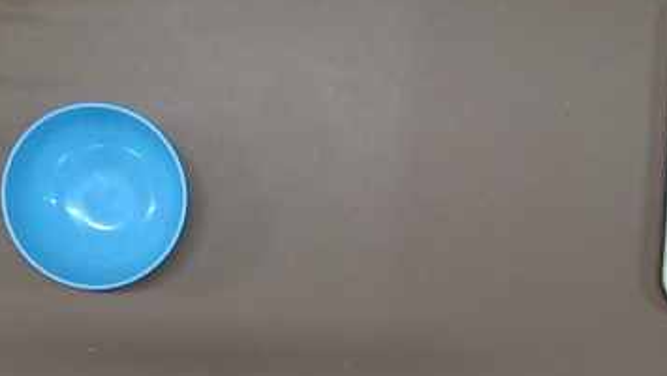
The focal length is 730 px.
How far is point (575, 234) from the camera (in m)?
0.583
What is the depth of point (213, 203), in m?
0.580
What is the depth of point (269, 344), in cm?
58.9
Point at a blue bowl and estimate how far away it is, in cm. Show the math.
Position in the image: (93, 194)
Endpoints: (94, 102), (94, 288)
Apparent size = 288 - 102 = 186 px
Actual size ~ 13.8 cm
Distance from the camera = focal length * actual size / apparent size = 730 * 13.8 / 186 = 54.2 cm
